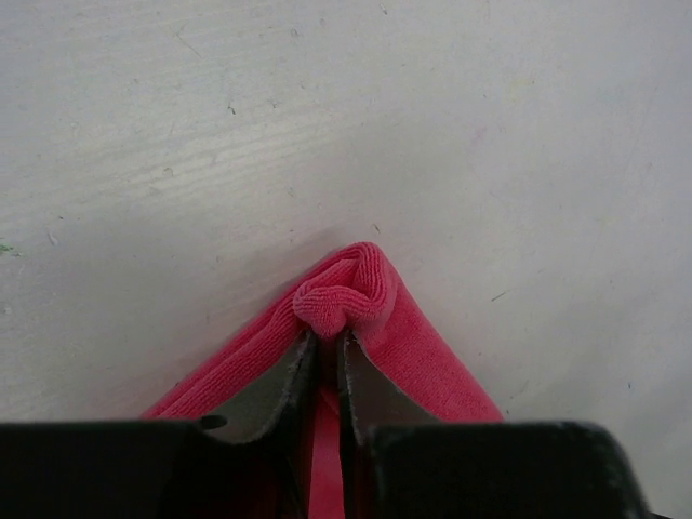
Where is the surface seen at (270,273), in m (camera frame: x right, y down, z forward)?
(-0.033, 0.004, 0.167)

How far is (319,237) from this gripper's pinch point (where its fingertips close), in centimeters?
4.4

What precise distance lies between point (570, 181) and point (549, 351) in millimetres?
100

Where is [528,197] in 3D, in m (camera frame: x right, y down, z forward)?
(0.095, -0.036, 0.227)

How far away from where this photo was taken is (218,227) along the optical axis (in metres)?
0.157

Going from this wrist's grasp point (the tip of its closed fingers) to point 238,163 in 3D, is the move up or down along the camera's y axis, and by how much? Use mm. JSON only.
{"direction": "up", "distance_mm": 62}

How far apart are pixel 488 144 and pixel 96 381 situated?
0.648ft

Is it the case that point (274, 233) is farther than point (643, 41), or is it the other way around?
point (643, 41)

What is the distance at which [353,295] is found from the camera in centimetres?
15.2

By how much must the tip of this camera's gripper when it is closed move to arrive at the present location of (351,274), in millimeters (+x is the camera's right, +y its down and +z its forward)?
(8, -20, 16)

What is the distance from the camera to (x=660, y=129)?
0.905 feet

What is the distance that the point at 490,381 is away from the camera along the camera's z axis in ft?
0.739

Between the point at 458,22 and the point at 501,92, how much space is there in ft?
0.131

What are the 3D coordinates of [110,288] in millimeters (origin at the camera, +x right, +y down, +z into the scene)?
(-83, 9, 142)

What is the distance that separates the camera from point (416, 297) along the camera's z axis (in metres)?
0.199

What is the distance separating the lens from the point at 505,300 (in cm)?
22.5

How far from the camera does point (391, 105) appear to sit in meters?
0.185

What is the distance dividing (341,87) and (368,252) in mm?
70

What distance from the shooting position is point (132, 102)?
0.462ft

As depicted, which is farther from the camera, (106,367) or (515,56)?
(515,56)

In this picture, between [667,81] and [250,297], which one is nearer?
[250,297]

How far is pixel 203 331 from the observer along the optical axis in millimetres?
157

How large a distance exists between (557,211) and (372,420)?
0.207 metres

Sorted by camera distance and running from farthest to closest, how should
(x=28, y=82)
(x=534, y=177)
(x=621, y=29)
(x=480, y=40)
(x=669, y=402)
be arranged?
(x=669, y=402)
(x=621, y=29)
(x=534, y=177)
(x=480, y=40)
(x=28, y=82)

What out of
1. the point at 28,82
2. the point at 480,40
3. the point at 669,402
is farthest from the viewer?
the point at 669,402

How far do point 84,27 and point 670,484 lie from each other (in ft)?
1.476

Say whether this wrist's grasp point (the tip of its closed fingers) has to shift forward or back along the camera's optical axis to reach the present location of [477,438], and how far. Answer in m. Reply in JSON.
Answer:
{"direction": "back", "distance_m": 0.115}
